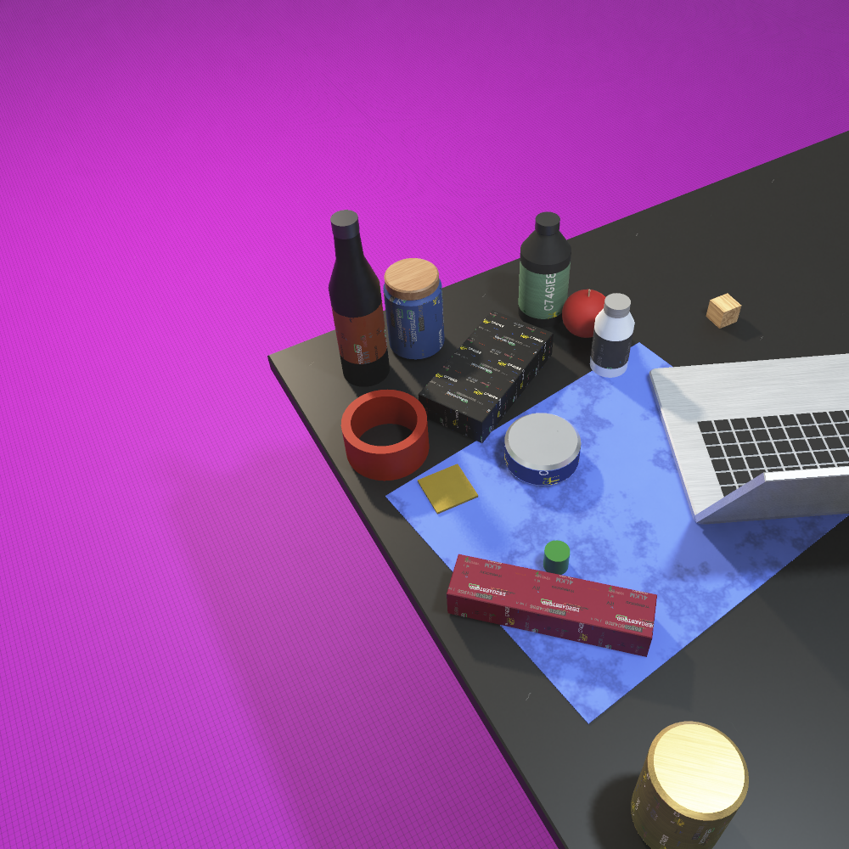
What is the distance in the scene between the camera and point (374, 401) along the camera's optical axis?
1.01 metres

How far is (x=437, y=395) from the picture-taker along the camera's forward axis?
1016 mm

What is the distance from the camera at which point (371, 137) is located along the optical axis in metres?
2.68

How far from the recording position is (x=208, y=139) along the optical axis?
2.72m

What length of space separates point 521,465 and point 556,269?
273mm

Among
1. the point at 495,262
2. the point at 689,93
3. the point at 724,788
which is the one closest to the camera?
the point at 724,788

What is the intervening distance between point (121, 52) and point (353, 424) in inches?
108.41

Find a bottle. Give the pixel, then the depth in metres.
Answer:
(544,272), 1.075 metres

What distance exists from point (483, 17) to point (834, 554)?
2.84m

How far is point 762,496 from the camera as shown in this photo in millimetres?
785

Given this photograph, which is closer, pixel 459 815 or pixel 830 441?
pixel 830 441

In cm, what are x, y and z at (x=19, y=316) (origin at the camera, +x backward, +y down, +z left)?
(-219.6, -27.4, 102.5)

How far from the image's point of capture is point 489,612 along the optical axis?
84.4cm

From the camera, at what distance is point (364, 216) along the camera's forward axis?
7.882 feet

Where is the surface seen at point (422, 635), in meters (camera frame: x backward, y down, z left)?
(-1.545, 0.376, 0.004)

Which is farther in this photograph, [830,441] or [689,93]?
[689,93]

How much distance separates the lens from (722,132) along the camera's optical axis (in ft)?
8.50

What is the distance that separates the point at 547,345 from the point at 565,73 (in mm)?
2125
